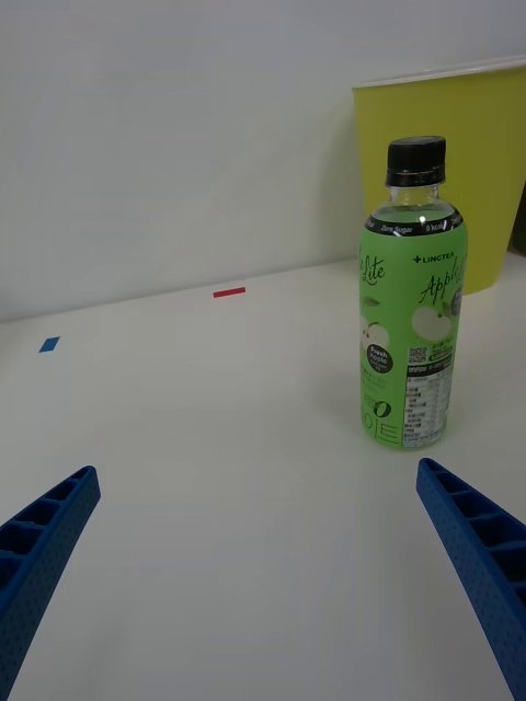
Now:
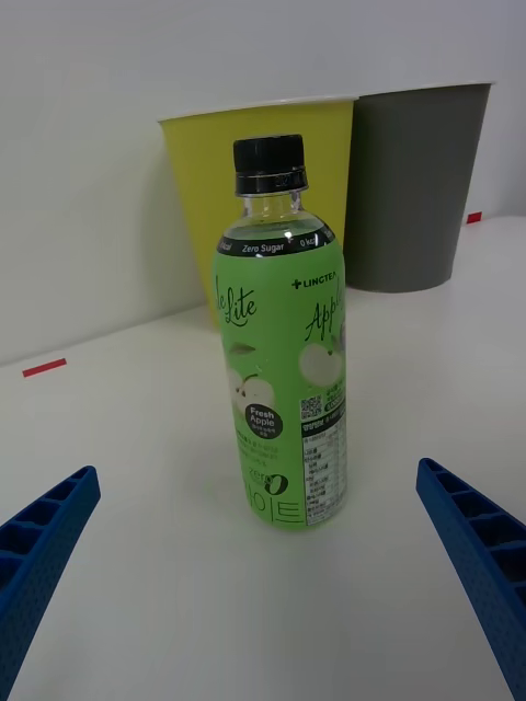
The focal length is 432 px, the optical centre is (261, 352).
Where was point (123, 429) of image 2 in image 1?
[279, 349]
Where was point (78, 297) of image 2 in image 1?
[262, 237]
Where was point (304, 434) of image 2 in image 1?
[408, 374]
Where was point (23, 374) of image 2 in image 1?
[213, 295]
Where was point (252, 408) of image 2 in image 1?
[372, 347]
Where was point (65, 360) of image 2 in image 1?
[244, 289]
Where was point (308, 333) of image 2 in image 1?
[422, 297]
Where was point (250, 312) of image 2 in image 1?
[379, 276]
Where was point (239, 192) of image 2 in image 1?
[387, 183]
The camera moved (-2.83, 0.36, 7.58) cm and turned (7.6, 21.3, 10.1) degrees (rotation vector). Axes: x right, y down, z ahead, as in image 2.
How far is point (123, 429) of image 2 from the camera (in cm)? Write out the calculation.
Same point in image 1: (279, 349)
Lens distortion: small
Corrected for the turn = (279, 349) rotated by (-7.6, -21.3, -10.1) degrees = (118, 420)
Parallax in y = 420 - 429 = -9 px, too small to triangulate
Depth ~ 36.1 cm
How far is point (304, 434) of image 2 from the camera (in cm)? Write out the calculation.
Same point in image 1: (408, 374)
Lens distortion: small
Corrected for the turn = (408, 374) rotated by (-7.6, -21.3, -10.1) degrees = (250, 418)
Parallax in x = 250 - 304 = -54 px
Pixels from centre = 250 - 261 = -11 px
Depth = (focal length * move right - pixels from centre * move ahead) / parallax = (432 * (-2.83) - (-11) * 7.58) / (-54) = (-1222.56 - (-83.38)) / (-54) = -1139.18 / (-54) = 21.1 cm
